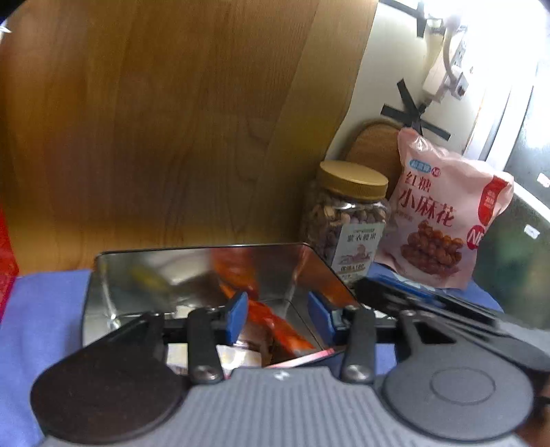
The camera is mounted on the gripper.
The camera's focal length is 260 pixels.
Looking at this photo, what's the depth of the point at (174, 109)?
0.220 m
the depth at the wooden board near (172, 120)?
0.227 m
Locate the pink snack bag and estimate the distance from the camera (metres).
(443, 220), 0.340 m
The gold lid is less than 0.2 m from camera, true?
no
